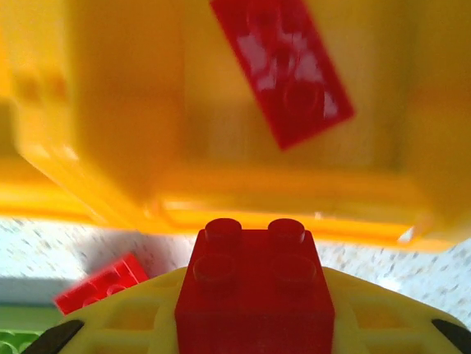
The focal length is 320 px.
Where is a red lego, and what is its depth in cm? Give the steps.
Position in the image: (255, 300)
Edge pixels: (182, 288), (327, 288)
Apparent size = 327 − 182 = 145 px
True size ≈ 3.1 cm
Depth = focal length × true size / apparent size = 320 × 3.1 / 145 = 6.8 cm
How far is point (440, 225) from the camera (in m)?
0.11
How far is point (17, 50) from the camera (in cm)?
7.8
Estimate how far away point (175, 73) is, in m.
0.14
